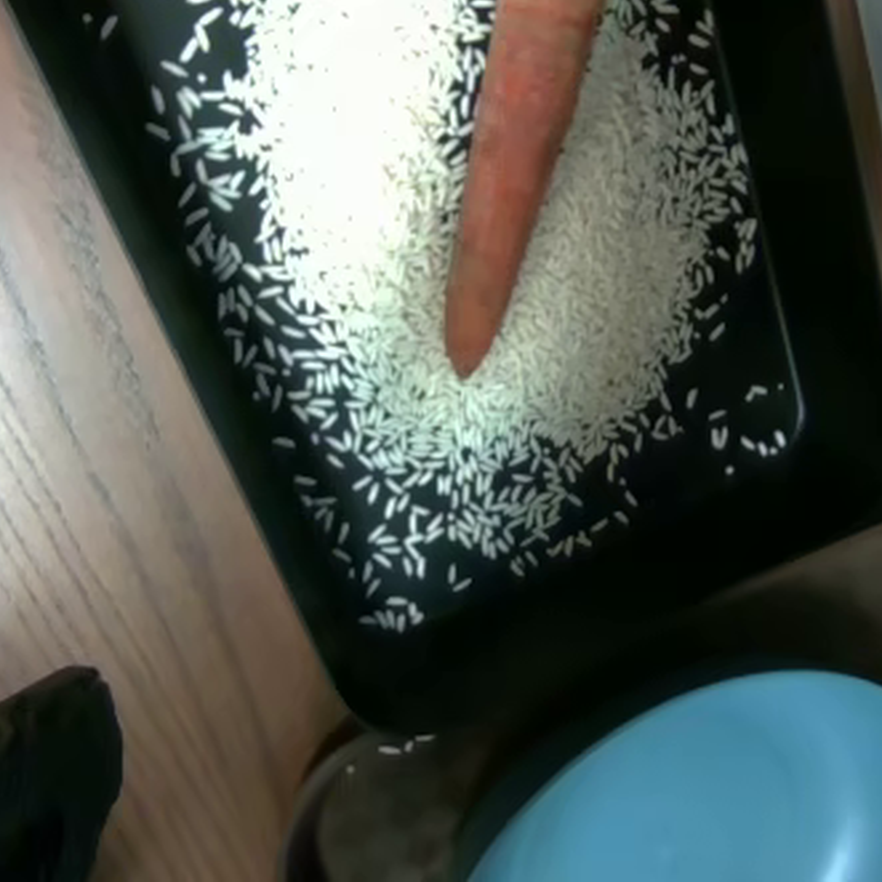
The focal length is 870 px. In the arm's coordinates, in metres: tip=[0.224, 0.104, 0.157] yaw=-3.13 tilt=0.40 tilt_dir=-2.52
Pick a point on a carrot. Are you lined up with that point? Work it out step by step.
Carrot: at (550, 1)
Going straight down, the gripper lands at: (322, 393)
Error right in the image ~ 0.057 m
Error up in the image ~ 0.103 m
Image right, in the arm's axes = (cos(yaw), sin(yaw)) = (cos(-3.13), sin(-3.13)) = (-1.000, -0.012)
Image up, in the arm's axes = (-sin(yaw), cos(yaw)) = (0.012, -1.000)
Move = error right * image right + error up * image up = 0.057 * (-1.000, -0.012) + 0.103 * (0.012, -1.000) = (-0.056, -0.104) m
Target = tip + move = (0.224, 0.104) + (-0.056, -0.104) = (0.168, 0.000) m
Length of the move = sqrt((-0.056)**2 + (-0.104)**2) = 0.118 m
Lined up (within 0.02 m)? 0.118 >= 0.02, so no
